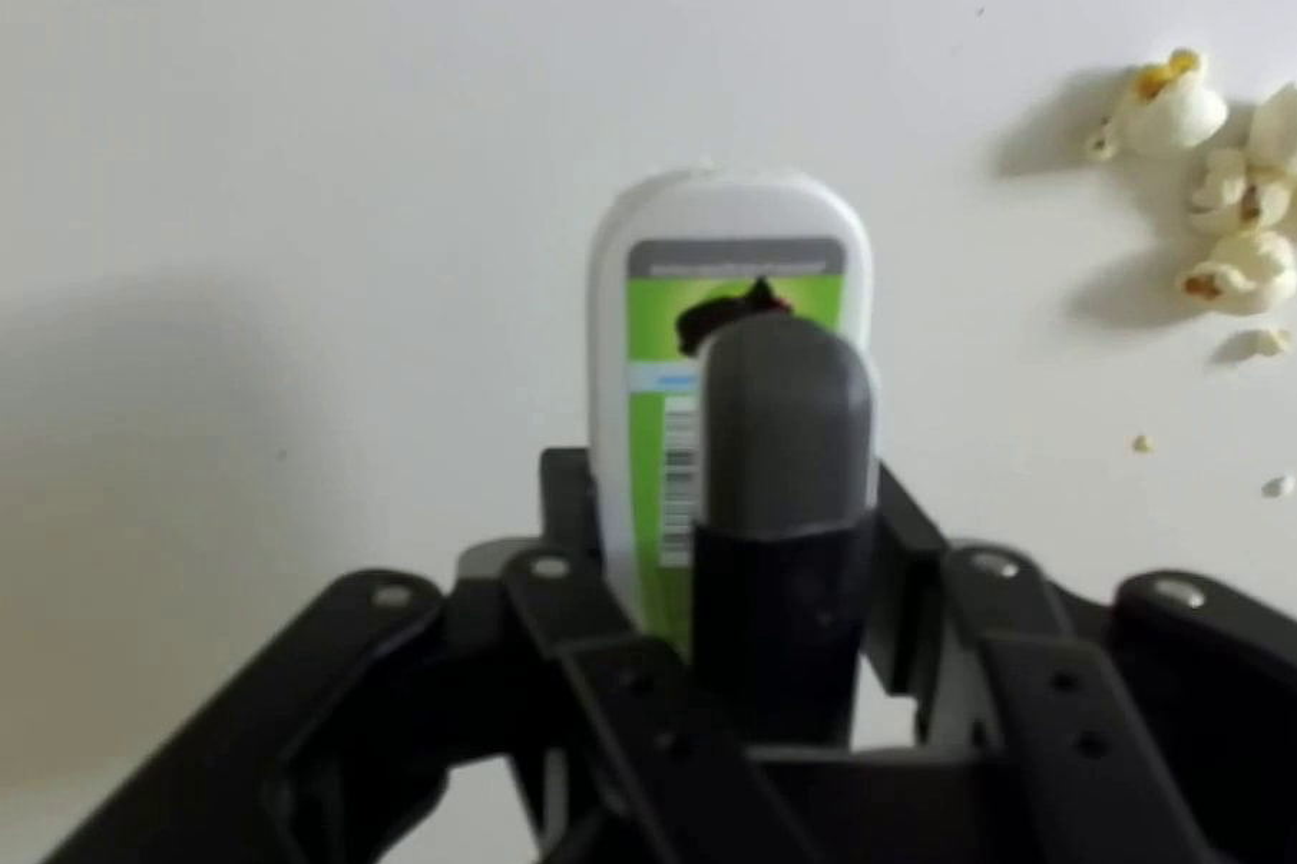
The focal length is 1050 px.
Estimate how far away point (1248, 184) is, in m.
0.205
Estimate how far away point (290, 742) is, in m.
0.095
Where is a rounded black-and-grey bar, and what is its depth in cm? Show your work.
Pixel: (783, 444)
Endpoints: (696, 520), (874, 529)
Span in pixels = √((874 - 696)² + (529 - 520)²) = 178 px
Actual span ≈ 2.1 cm
Depth = focal length · actual span / span in pixels = 1050 · 2.1 / 178 = 12.4 cm
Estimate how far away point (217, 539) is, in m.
0.235
